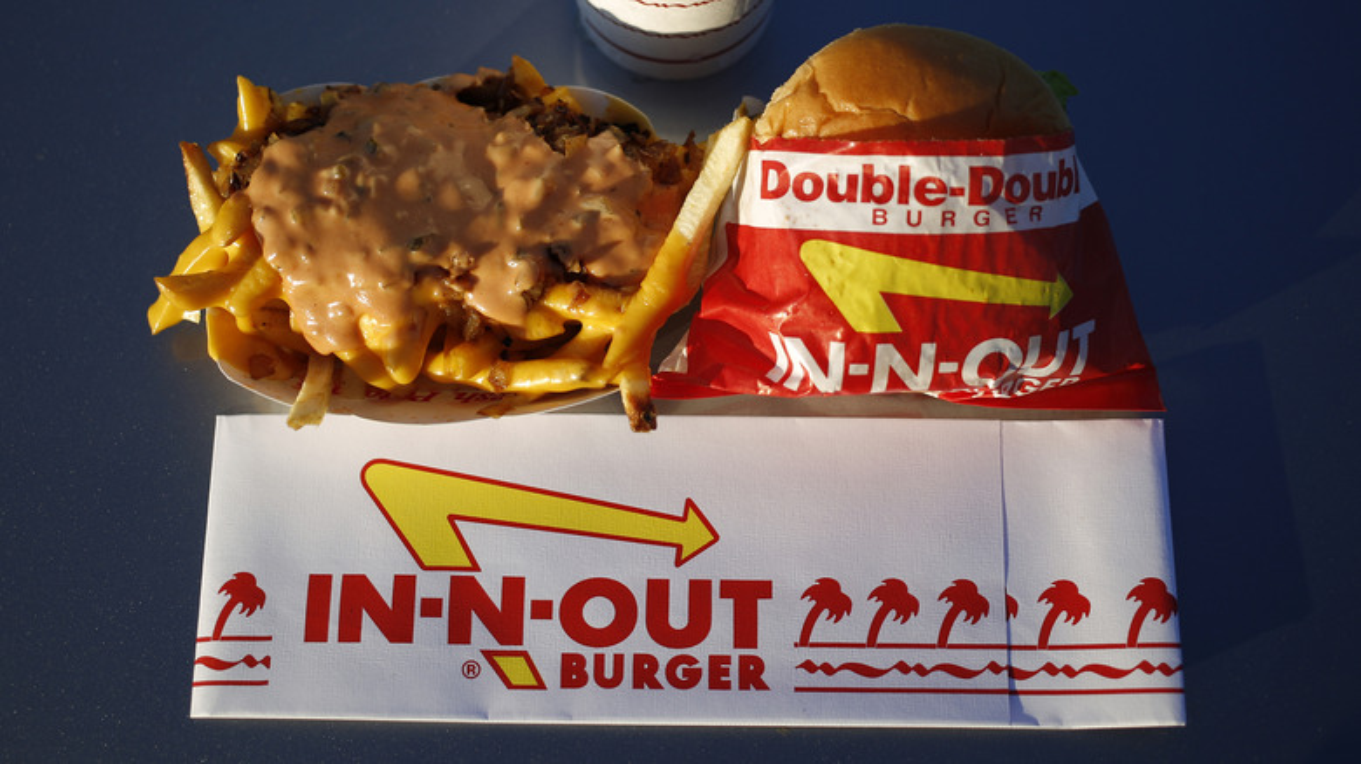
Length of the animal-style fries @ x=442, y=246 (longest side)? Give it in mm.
160 millimetres or so.
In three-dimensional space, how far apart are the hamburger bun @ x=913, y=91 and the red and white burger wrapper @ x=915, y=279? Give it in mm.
Somewhere around 53 millimetres.
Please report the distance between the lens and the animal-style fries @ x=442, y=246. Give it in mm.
Roughly 411 millimetres.
